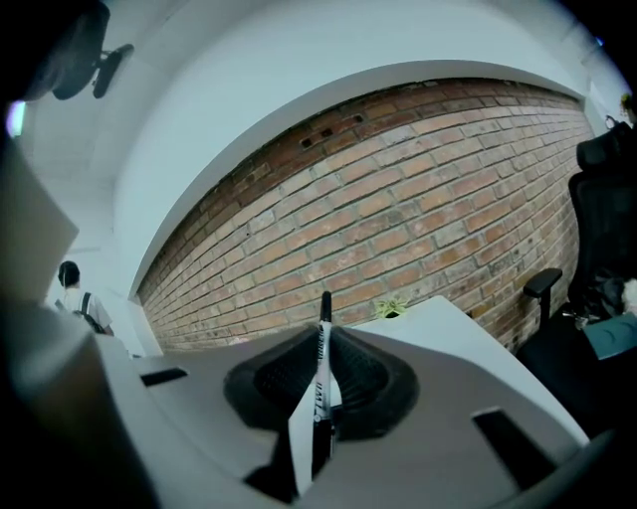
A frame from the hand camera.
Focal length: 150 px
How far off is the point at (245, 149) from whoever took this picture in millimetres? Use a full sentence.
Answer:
The camera sees the point at (245, 149) at a depth of 408 mm.
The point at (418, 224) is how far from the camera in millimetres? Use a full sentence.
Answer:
Relative to the camera, the point at (418, 224) sits at a depth of 397 mm.
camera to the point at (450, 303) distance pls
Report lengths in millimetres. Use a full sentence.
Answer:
The distance between the camera and the point at (450, 303) comes out to 323 mm.
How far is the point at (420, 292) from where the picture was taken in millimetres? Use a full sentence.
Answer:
The distance from the camera to the point at (420, 292) is 411 mm.
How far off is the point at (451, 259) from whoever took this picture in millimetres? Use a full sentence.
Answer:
Measured from the camera, the point at (451, 259) is 381 mm away.
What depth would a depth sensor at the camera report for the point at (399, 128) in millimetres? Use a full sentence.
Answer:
The depth of the point at (399, 128) is 373 mm.
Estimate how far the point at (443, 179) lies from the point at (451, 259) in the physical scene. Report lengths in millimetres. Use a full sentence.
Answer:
The point at (443, 179) lies at a distance from the point at (451, 259) of about 250 mm.
